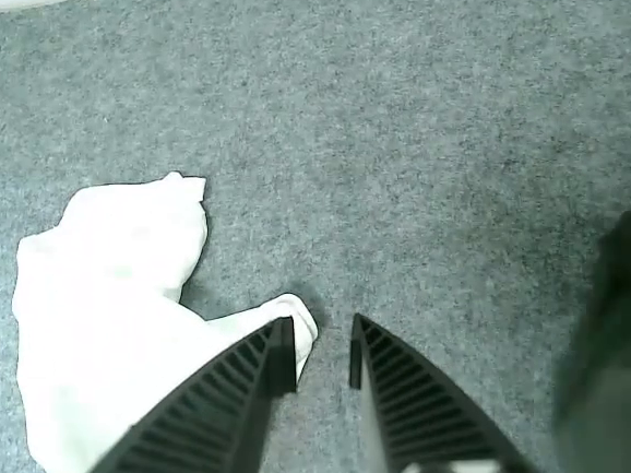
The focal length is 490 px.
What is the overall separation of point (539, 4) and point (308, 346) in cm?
26.5

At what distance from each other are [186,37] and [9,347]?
272mm

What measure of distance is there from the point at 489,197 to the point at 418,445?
23.9 cm

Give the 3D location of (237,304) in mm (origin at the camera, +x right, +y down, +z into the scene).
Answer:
(-52, 45, 326)

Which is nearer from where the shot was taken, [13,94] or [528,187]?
[528,187]

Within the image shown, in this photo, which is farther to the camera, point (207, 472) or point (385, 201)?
point (385, 201)

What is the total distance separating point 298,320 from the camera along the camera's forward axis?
28.8 centimetres

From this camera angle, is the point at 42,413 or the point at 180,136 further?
the point at 180,136

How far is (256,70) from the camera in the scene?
0.371 metres

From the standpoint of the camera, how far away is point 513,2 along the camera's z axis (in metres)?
0.328

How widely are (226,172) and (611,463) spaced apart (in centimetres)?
28.8

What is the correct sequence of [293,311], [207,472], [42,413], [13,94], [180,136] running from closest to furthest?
[207,472], [293,311], [42,413], [180,136], [13,94]

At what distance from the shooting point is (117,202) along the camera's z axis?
359 millimetres

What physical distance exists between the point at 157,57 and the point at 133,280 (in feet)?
0.608

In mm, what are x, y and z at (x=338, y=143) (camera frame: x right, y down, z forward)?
(16, -63, 335)

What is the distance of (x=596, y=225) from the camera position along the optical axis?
0.279 metres

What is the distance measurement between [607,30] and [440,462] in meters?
0.324

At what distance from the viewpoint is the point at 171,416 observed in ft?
0.306

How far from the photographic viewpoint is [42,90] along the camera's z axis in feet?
1.401

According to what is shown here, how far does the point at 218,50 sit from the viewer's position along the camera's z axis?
0.385 meters

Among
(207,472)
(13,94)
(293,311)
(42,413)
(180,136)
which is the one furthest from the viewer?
(13,94)

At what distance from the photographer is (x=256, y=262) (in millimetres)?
331

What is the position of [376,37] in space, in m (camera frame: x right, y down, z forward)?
(0.043, -0.140, 0.350)
